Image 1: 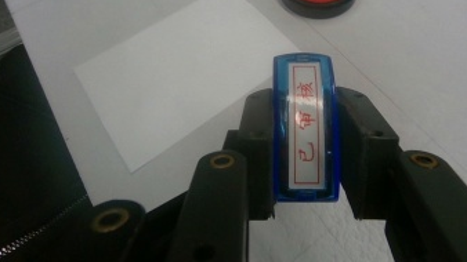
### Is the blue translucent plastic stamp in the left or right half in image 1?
right

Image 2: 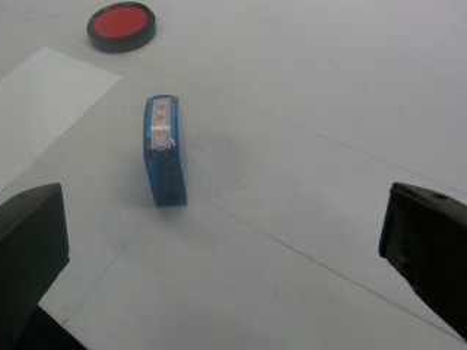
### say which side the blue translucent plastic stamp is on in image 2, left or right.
left

